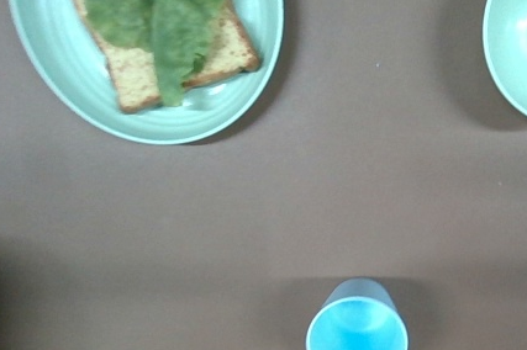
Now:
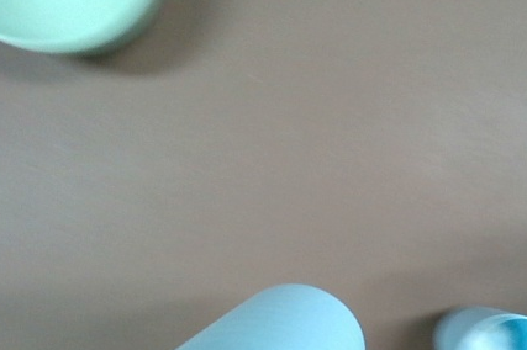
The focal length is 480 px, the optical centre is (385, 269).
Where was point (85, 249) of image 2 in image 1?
[494, 262]
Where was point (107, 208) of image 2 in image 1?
[519, 233]
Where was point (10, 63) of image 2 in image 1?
[478, 112]
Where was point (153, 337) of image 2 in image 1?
[525, 333]
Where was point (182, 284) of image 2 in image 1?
out of view
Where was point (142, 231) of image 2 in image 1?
out of view
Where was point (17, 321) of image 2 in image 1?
[432, 308]
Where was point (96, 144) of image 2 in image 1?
[524, 182]
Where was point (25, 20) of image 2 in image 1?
[520, 88]
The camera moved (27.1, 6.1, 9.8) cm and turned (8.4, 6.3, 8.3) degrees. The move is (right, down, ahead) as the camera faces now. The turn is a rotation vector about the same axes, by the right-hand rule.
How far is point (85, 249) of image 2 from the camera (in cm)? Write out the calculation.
Same point in image 1: (494, 262)
Lens distortion: small
With the camera's turn undone = (494, 262) rotated by (-8.4, -6.3, -8.3) degrees = (443, 320)
Parallax in x = 443 − 85 = 358 px
Pixels from centre = 443 − 385 = 58 px
Depth = (focal length × move right − pixels from centre × move ahead) / parallax = (480 × 27.1 − 58 × 9.8) / 358 = (13008 − 568.4) / 358 = 12439.6 / 358 = 34.7 cm
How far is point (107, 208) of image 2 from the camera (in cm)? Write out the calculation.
Same point in image 1: (519, 233)
Lens distortion: small
With the camera's turn undone = (519, 233) rotated by (-8.4, -6.3, -8.3) degrees = (462, 289)
Parallax in x = 462 − 107 = 355 px
Pixels from centre = 462 − 385 = 77 px
Depth = (focal length × move right − pixels from centre × move ahead) / parallax = (480 × 27.1 − 77 × 9.8) / 355 = (13008 − 754.6) / 355 = 12253.4 / 355 = 34.5 cm
